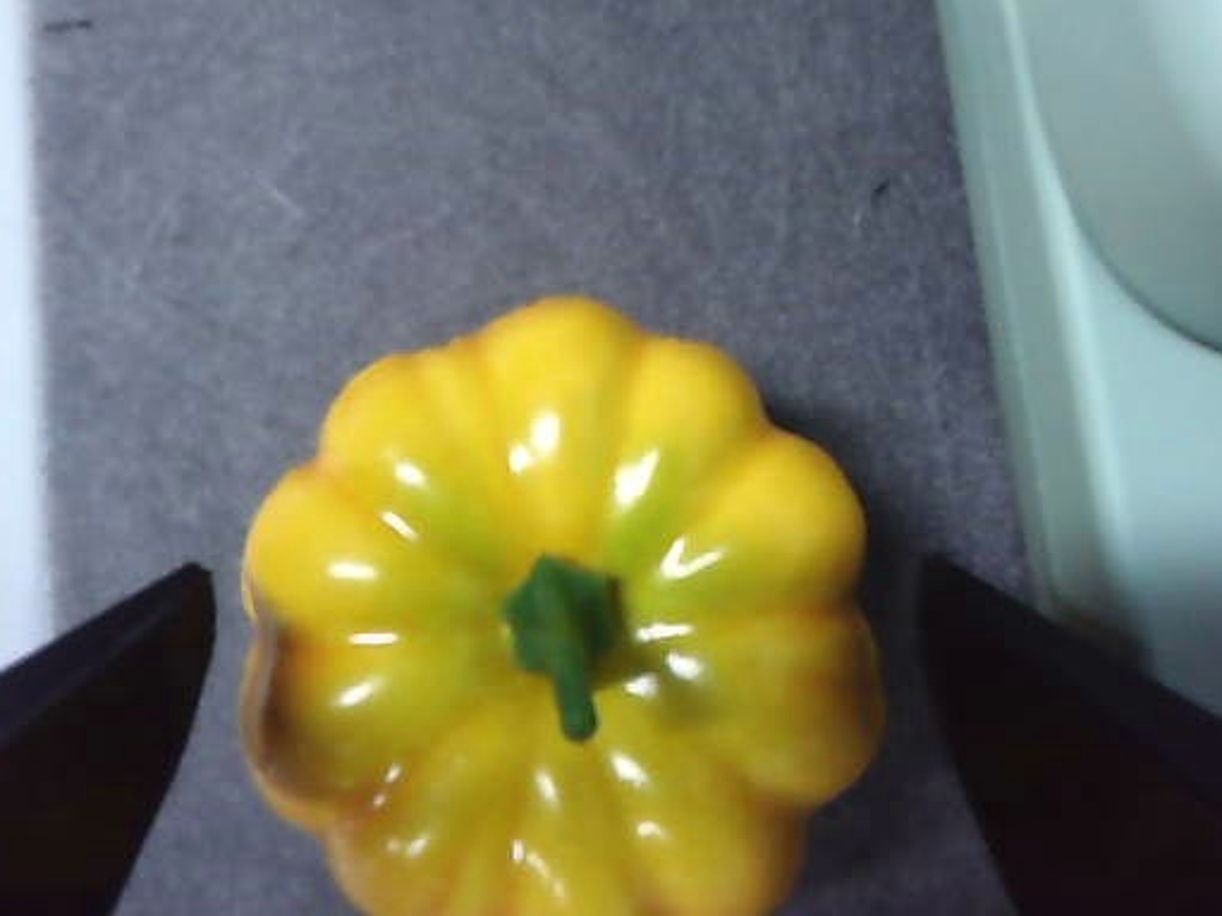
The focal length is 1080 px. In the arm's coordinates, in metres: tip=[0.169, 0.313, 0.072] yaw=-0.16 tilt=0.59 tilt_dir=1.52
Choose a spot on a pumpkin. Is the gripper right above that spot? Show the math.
Pumpkin: pixel (565, 620)
Going straight down, the gripper lands at: (572, 597)
Error right in the image: about 0.000 m
Error up in the image: about -0.002 m
Image right, in the arm's axes = (cos(yaw), sin(yaw)) = (cos(-0.16), sin(-0.16)) = (0.987, -0.159)
Image up, in the arm's axes = (-sin(yaw), cos(yaw)) = (0.159, 0.987)
Move = error right * image right + error up * image up = 0.000 * (0.987, -0.159) + (-0.002) * (0.159, 0.987) = (0.000, -0.002) m
New position = tip + move = (0.169, 0.313) + (0.000, -0.002) = (0.169, 0.311) m
Distance to move = sqrt(0.000^2 + (-0.002)^2) = 0.002 m
Lined up (within 0.02 m)? 0.002 < 0.02, so yes
